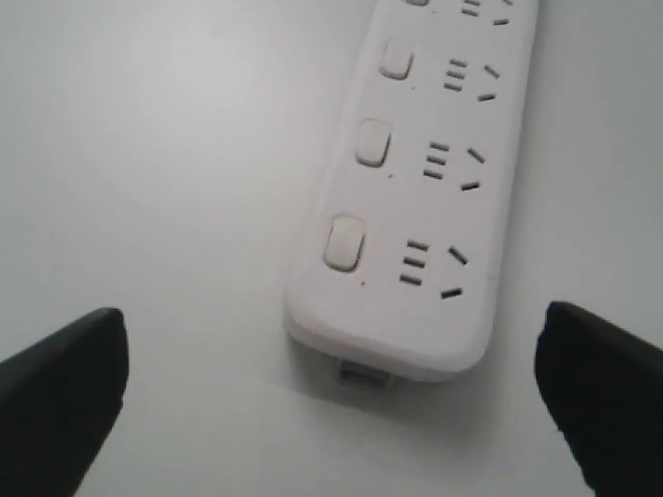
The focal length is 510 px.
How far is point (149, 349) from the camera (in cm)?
18.4
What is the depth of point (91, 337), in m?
0.103
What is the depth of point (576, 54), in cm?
25.4
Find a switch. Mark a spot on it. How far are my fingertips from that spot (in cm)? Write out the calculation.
Where the fingertips would meet: pixel (336, 361), depth ≈ 12.0 cm
Switch: pixel (344, 243), depth ≈ 16.8 cm
Forward = object depth − fingertip depth = 16.8 − 12.0 = 4.8 cm
Right of the fingertips ≈ 0.3 cm
Down from the fingertips ≈ -2.6 cm
Straight-line distance = √(forward² + right² + down²) = √(4.8² + 0.3² + (-2.6)²) = 5.5 cm
